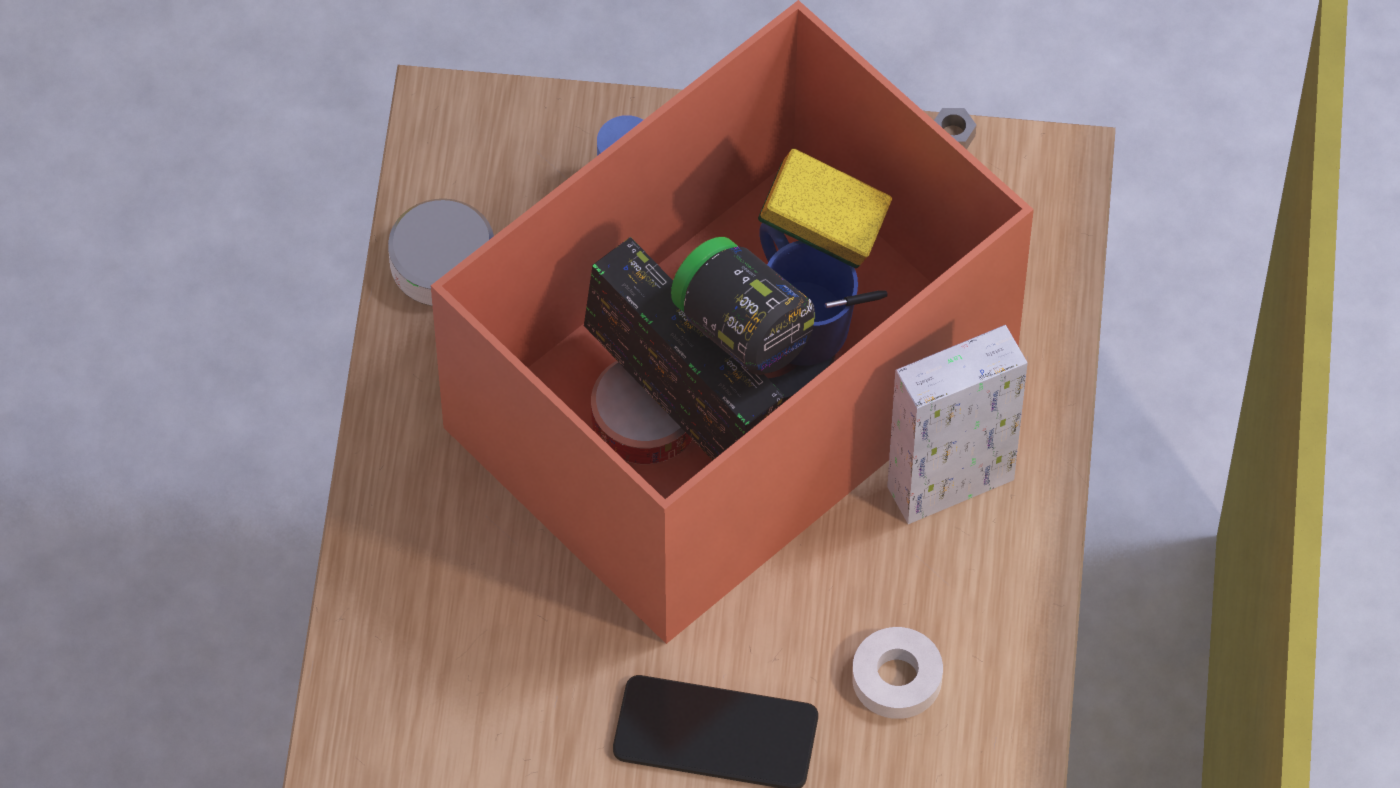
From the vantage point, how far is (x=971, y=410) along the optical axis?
12.537 ft

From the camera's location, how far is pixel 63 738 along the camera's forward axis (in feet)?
15.188

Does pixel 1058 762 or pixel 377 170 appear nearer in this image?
pixel 1058 762

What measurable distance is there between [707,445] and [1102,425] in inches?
37.47

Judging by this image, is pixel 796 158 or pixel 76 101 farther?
pixel 76 101

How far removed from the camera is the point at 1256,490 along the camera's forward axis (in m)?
4.185

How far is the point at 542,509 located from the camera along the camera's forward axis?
3.917 m

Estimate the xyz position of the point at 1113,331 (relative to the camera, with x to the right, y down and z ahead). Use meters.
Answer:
(0.397, -0.060, 4.842)

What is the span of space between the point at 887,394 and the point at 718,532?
0.177m

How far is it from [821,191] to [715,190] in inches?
5.86

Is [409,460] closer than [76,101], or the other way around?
[409,460]

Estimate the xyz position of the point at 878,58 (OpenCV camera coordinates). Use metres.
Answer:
(0.177, -0.332, 4.996)

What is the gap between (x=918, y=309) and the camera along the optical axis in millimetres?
3792

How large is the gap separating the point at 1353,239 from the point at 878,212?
43.07 inches

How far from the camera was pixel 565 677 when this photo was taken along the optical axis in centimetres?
387.4

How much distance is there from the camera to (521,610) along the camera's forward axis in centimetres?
390.2

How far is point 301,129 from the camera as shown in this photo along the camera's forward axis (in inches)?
195.07
